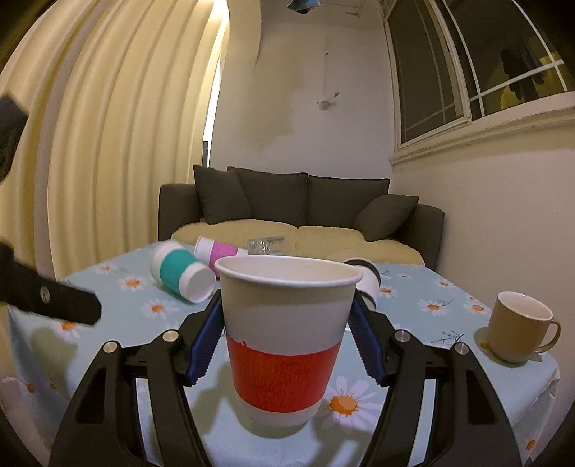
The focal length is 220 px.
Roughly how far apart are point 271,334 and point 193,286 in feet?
0.739

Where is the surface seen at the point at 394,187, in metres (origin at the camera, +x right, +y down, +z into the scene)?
(0.792, -0.368, 1.415)

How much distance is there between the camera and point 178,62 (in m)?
0.950

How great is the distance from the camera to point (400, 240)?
1041mm

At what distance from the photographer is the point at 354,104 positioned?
54.04 inches

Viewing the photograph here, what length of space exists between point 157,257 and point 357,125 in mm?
1583

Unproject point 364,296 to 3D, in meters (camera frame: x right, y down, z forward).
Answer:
(0.093, 0.066, 0.237)

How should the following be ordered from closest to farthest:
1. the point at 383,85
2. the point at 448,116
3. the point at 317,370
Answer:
the point at 317,370 < the point at 448,116 < the point at 383,85

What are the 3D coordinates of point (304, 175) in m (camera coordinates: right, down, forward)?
(0.130, -0.407, 1.380)

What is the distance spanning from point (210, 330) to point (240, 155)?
1.621 metres

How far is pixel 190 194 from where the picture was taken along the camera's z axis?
100.9cm

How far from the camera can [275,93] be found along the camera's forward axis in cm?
141.7

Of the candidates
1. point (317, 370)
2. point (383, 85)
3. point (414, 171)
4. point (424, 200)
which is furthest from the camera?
point (383, 85)

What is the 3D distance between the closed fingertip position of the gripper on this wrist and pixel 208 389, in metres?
0.106

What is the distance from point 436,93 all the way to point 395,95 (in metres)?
0.604

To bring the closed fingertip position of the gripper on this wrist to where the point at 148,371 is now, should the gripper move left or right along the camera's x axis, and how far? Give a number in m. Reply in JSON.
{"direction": "left", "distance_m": 0.048}

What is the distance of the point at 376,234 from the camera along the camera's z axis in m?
0.987

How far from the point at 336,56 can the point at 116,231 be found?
1.930 m

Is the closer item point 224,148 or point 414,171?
point 414,171

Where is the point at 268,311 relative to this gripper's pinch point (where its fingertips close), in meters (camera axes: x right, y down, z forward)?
(-0.007, -0.010, -0.052)

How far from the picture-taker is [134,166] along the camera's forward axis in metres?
0.887

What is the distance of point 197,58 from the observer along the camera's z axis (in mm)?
1131

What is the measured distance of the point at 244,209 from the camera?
1.253m

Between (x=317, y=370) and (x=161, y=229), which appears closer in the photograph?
(x=317, y=370)

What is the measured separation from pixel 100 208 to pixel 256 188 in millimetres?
905

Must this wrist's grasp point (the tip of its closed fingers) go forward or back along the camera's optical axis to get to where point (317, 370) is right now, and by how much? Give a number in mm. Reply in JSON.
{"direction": "back", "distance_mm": 41}

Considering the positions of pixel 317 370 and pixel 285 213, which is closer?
pixel 317 370
